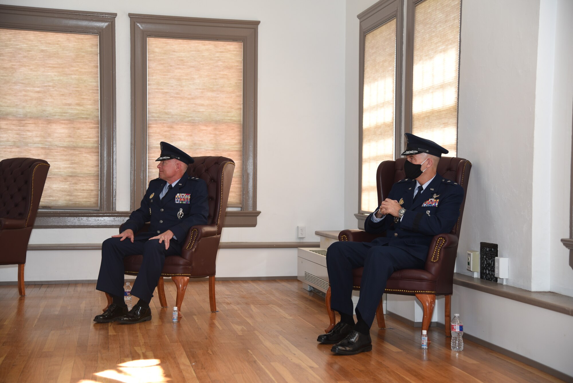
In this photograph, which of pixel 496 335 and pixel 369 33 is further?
pixel 369 33

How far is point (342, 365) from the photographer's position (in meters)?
2.88

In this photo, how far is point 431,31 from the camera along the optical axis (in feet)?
13.9

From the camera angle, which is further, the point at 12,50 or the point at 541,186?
the point at 12,50

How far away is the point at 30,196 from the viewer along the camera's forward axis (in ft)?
15.8

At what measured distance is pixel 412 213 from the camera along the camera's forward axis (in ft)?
10.6

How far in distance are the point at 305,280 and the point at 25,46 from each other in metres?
3.53

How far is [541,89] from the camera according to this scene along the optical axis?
3043 millimetres

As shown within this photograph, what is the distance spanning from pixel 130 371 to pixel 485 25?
289 centimetres

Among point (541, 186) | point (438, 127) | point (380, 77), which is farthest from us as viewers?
point (380, 77)

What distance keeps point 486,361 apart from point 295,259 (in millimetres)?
3174

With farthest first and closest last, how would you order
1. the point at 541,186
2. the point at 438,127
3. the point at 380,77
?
the point at 380,77 > the point at 438,127 > the point at 541,186

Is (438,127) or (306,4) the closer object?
(438,127)

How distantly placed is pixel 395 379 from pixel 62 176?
4.13 m

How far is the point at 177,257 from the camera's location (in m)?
3.88

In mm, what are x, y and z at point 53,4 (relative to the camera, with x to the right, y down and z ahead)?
(-2285, -1829, 5492)

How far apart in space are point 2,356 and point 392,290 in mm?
2128

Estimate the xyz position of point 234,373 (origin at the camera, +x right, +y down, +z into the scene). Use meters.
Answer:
(-0.25, 0.88, 2.71)

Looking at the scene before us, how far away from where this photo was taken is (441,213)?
3.22 m

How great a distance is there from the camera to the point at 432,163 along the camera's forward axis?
11.2 feet

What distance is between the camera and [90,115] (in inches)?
220

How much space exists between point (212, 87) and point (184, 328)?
116 inches

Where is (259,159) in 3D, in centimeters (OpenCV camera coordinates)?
(-28, -34, 594)
